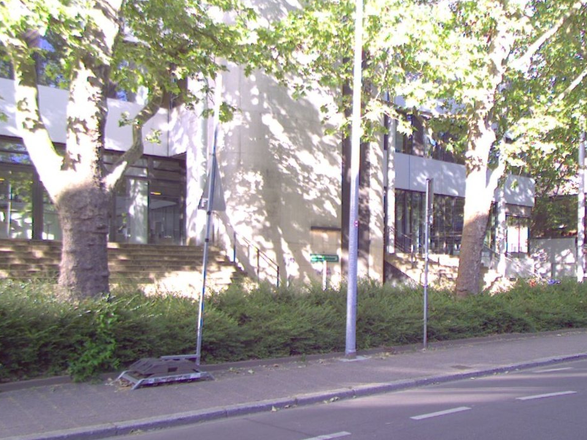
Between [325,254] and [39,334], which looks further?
[325,254]

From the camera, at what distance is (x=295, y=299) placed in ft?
37.0

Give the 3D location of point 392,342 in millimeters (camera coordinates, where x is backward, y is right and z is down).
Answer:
(-11285, 1881, 2222)

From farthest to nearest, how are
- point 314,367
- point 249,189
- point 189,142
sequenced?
1. point 189,142
2. point 249,189
3. point 314,367

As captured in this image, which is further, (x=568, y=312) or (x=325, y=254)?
(x=325, y=254)

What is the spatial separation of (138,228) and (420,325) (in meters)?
14.0

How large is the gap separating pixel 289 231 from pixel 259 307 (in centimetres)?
949

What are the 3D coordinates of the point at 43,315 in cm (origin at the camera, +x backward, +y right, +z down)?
(-790, -315, 117)

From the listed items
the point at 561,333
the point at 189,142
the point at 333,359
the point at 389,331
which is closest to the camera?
the point at 333,359

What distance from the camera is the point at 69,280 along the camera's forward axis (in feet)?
28.5

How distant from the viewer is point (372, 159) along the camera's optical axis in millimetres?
22111

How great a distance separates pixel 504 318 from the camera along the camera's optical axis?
43.9ft

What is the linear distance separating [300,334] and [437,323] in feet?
11.2

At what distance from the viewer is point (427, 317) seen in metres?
11.8

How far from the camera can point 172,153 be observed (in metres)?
22.5

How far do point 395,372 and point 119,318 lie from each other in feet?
13.4

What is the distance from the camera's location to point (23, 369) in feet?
25.4

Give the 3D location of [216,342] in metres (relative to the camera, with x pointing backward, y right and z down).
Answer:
(-9.18, -1.16, 1.78)

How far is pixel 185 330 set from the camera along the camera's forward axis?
29.7 ft

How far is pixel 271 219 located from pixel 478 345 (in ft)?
30.1

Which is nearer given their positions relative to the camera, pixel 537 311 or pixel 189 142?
pixel 537 311

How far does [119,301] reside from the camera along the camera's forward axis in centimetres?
906

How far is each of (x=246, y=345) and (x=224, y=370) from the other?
0.88m
